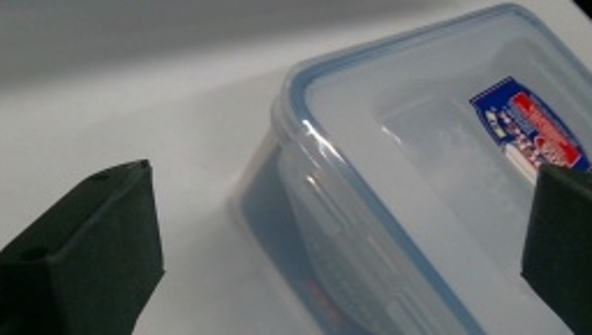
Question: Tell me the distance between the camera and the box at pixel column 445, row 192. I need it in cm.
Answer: About 15 centimetres.

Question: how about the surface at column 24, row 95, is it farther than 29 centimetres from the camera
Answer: Nope.

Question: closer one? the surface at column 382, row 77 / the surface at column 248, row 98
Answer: The surface at column 382, row 77.

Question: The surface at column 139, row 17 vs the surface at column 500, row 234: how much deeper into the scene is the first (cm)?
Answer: About 8 centimetres.

